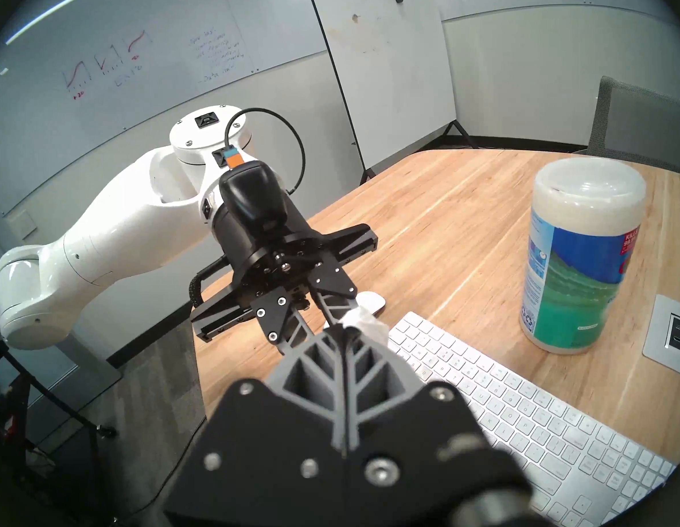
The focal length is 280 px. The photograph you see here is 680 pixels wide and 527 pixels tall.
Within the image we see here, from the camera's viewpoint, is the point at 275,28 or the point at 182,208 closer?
the point at 182,208

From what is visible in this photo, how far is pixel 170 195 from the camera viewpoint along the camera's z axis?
26.9cm

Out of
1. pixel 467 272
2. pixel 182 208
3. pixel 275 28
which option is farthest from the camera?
pixel 275 28

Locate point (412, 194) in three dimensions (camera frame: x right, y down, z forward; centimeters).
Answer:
(19.6, -18.8, 74.4)

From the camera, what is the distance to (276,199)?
0.164 m

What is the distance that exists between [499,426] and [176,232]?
0.391m

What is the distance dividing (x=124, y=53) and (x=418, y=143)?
2242 mm

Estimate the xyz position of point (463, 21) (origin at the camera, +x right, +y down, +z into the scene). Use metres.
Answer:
(1.023, -2.004, 1.917)

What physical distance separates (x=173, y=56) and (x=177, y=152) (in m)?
1.642

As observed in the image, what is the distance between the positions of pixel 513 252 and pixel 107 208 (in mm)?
580

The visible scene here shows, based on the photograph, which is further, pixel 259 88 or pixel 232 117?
pixel 259 88

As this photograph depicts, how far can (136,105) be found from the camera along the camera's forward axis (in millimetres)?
1283

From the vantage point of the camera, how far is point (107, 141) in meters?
1.271

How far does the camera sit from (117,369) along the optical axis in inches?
68.48

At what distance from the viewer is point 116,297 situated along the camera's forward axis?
162.7 cm

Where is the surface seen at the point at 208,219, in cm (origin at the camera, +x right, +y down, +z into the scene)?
(-10.9, -3.7, 22.5)

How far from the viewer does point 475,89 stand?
7.337 ft

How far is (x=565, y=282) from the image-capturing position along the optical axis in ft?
0.813

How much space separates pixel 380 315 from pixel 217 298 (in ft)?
1.023

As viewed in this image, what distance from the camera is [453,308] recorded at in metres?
0.420

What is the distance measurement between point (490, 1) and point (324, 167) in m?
1.861

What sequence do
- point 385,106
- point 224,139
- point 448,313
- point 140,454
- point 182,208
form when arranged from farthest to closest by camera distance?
point 385,106, point 140,454, point 448,313, point 182,208, point 224,139

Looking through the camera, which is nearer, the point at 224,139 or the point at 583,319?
the point at 224,139
